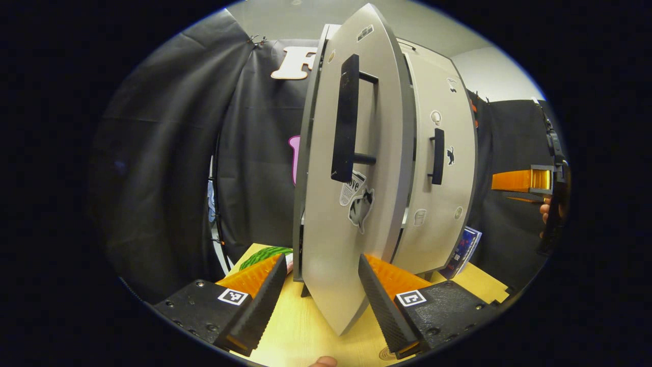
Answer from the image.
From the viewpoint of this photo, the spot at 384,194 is 127 millimetres away.
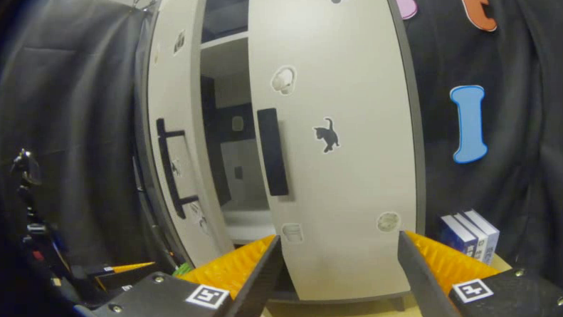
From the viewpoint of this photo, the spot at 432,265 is 88 millimetres away.
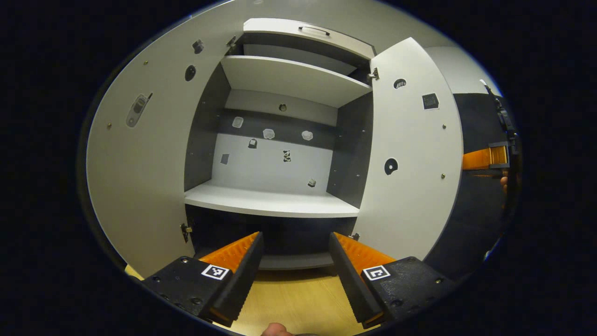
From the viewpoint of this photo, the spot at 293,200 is 404 millimetres away.
